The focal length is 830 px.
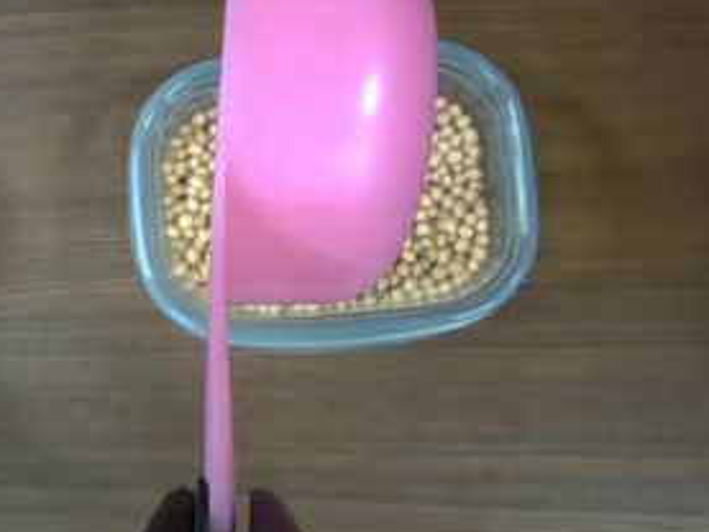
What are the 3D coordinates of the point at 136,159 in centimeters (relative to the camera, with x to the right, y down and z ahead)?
(-8.8, -4.3, 32.6)

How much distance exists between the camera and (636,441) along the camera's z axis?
0.413m

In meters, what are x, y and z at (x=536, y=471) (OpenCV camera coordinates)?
(0.082, 0.095, 0.408)

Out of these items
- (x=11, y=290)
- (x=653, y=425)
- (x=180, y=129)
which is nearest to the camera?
(x=180, y=129)

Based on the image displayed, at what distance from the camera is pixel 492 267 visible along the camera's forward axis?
1.145ft

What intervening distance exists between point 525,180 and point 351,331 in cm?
9.1

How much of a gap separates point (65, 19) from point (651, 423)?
344 millimetres

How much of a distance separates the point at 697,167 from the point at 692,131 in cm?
1.7

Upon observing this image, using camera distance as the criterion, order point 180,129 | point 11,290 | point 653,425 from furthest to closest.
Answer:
1. point 653,425
2. point 11,290
3. point 180,129

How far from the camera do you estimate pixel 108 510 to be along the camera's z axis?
1.277 feet

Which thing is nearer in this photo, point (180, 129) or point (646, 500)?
point (180, 129)

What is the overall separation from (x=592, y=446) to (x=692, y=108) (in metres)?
0.168

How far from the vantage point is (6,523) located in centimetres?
38.4

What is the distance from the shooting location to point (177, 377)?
1.295 feet

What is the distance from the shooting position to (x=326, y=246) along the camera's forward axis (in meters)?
0.120

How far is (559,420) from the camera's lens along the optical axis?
41.0 cm

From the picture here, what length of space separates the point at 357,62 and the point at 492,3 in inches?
12.98

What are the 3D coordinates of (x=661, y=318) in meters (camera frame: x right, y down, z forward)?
(0.141, 0.024, 0.417)

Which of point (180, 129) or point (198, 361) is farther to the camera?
point (198, 361)

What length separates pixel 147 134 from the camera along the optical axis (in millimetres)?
328

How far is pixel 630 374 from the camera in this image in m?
0.414

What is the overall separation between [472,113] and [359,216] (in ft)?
0.840

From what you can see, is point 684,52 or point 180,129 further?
point 684,52
